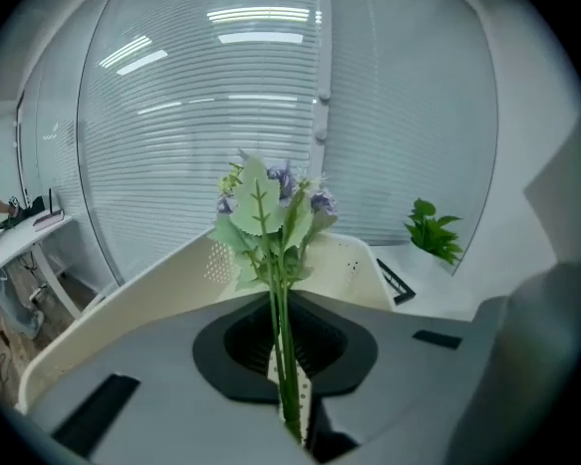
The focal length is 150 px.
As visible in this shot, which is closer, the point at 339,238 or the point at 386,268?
the point at 339,238

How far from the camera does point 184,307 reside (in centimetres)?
17.7

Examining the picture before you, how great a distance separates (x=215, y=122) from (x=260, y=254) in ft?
1.39

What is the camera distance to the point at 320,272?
0.28 m

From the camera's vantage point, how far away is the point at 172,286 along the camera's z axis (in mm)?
154

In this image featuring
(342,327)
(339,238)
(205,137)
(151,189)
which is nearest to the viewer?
(342,327)

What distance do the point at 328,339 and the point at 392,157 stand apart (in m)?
0.54

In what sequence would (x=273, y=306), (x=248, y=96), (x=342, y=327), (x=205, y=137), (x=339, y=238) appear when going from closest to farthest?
(x=342, y=327) → (x=273, y=306) → (x=339, y=238) → (x=248, y=96) → (x=205, y=137)

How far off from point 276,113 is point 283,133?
60 millimetres

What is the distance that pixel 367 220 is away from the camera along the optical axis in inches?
19.35

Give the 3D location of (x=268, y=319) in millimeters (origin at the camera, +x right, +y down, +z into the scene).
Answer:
(-14, 57, 91)

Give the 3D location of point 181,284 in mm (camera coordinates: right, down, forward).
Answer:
(-145, 73, 170)

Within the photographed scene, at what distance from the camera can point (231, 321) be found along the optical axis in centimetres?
6.5

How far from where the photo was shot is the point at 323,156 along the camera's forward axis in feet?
1.24

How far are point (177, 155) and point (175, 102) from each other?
16.9 centimetres

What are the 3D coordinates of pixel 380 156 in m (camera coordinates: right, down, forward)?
(0.281, -0.228, 0.396)

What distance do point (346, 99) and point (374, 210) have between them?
1.172 feet

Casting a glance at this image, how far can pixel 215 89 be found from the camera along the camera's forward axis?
0.904ft

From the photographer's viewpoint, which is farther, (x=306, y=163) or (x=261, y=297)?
(x=306, y=163)

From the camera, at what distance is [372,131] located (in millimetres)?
360

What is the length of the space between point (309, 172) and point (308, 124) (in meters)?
0.13

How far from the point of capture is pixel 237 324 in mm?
66

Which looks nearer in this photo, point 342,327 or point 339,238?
point 342,327
